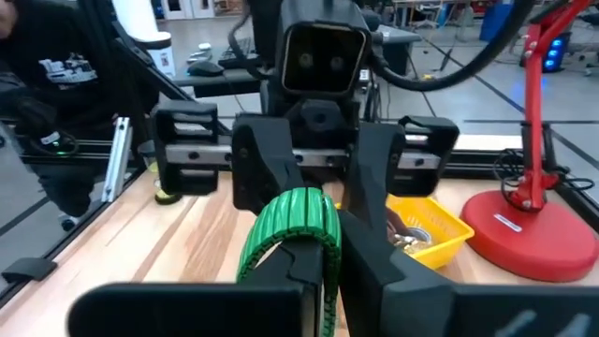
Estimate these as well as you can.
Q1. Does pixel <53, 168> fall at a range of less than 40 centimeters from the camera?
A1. no

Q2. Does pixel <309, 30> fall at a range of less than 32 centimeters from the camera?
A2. yes

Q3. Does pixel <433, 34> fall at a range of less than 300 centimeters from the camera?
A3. no

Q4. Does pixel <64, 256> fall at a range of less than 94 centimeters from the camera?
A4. yes

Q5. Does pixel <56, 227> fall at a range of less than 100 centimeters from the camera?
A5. no

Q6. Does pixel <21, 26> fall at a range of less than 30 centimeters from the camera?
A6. no

